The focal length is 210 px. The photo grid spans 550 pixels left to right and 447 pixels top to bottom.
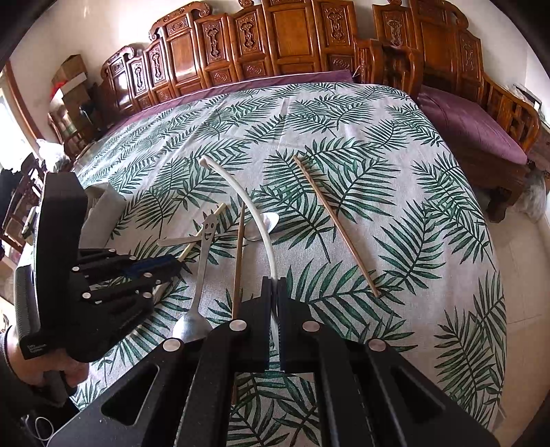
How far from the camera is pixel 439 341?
12.3 centimetres

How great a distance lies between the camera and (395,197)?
21.5cm

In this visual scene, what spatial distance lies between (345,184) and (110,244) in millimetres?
352

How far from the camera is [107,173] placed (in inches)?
16.62

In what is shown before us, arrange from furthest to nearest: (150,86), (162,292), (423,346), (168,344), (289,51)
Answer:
(150,86) → (289,51) → (162,292) → (423,346) → (168,344)

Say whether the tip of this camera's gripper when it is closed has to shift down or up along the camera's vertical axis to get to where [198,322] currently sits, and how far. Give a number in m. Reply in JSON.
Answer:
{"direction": "down", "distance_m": 0.044}

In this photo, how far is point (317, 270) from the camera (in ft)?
0.612

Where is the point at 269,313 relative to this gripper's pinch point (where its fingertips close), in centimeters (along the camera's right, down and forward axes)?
(-0.3, 0.0, -3.9)

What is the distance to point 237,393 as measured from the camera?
0.135 m

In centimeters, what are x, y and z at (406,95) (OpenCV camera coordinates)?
(34.3, -35.3, 38.3)

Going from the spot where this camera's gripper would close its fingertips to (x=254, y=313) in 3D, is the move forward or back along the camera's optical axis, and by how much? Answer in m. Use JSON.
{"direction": "back", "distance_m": 0.040}

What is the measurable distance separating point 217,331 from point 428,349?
171 millimetres

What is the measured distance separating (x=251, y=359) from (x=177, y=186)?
29.7 centimetres

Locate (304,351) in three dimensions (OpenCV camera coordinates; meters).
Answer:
(0.011, 0.045, 0.070)

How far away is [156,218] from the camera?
26.8cm

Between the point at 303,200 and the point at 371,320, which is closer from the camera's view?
the point at 371,320

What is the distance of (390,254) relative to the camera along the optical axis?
0.590 ft

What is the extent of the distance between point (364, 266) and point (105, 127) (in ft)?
7.051

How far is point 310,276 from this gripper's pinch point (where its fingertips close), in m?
0.064

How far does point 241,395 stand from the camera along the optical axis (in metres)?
0.133

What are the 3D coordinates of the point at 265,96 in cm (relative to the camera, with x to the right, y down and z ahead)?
(-2.0, -34.2, 45.6)

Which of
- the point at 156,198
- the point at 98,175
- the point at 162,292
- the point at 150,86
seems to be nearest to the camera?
the point at 162,292

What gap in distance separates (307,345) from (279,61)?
1.279m

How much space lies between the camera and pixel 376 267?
17.6 centimetres

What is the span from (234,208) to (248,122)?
226mm

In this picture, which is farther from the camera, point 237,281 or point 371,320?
point 237,281

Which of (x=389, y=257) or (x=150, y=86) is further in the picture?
(x=150, y=86)
